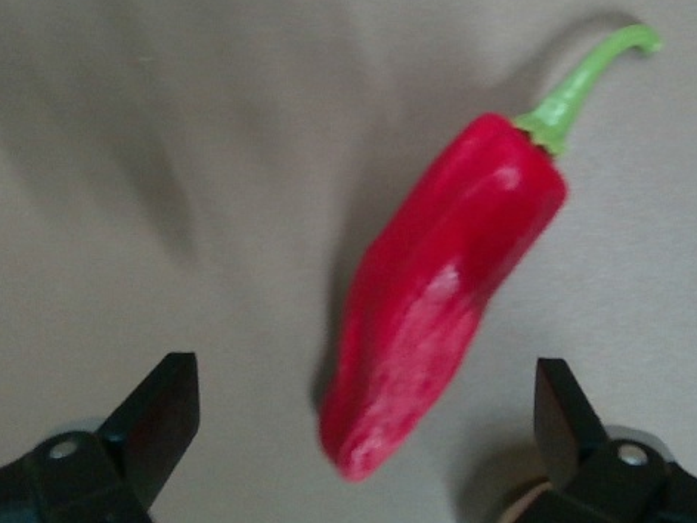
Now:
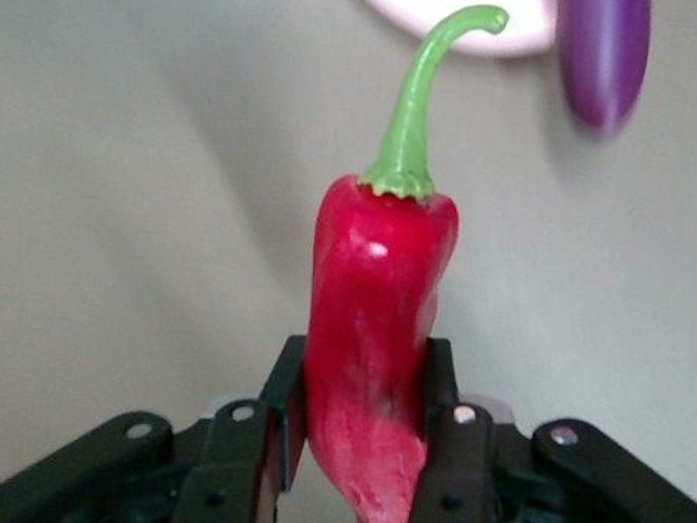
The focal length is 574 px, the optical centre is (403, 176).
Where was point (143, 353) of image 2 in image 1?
out of view
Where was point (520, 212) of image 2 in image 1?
out of view
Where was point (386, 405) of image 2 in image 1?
moved
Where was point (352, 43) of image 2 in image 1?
out of view
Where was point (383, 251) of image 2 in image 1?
moved
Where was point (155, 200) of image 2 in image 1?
out of view
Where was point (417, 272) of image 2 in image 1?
moved
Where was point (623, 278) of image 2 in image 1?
out of view
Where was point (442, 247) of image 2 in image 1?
moved
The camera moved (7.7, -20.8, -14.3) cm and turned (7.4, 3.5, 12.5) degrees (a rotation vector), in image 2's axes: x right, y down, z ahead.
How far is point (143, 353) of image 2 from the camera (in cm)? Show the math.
Match in image 1: out of view, so can't triangulate
Estimated depth ≈ 30.2 cm
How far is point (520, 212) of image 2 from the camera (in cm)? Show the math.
Match in image 1: out of view, so can't triangulate
Estimated depth ≈ 31.3 cm
